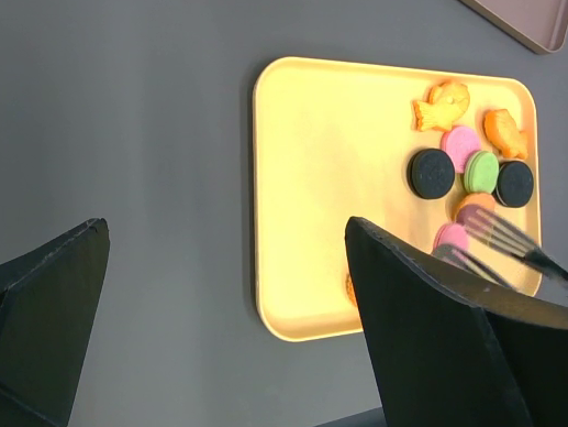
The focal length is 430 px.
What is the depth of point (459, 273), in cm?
9.2
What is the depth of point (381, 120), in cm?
37.5
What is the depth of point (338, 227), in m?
0.356
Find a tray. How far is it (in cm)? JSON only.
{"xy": [335, 137], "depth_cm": 35.9}
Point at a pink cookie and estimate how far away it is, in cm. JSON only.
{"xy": [460, 144], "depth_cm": 39.6}
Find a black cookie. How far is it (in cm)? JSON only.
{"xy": [431, 167], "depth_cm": 37.6}
